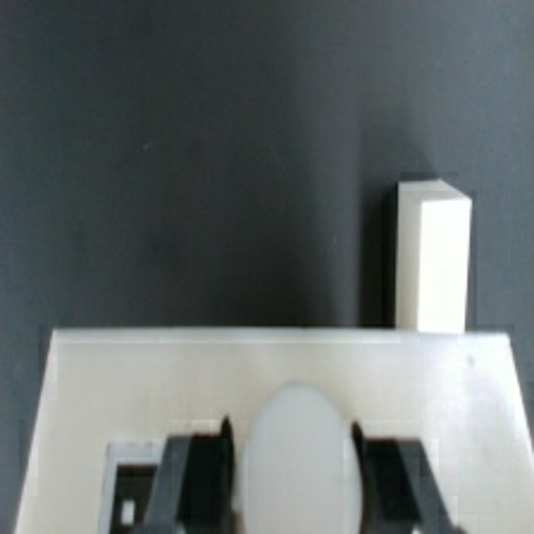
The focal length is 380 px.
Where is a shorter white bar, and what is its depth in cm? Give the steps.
Location: (435, 218)
Opposite edges: (399, 255), (468, 257)
Size in the image = sqrt((468 - 399)**2 + (257 - 255)**2) = 69 px
True size ~ 3.0 cm
Distance from the camera = focal length * true size / size in the image = 380 * 3.0 / 69 = 16.5 cm
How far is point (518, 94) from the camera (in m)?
0.179
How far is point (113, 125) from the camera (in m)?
0.182
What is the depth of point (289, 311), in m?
0.195
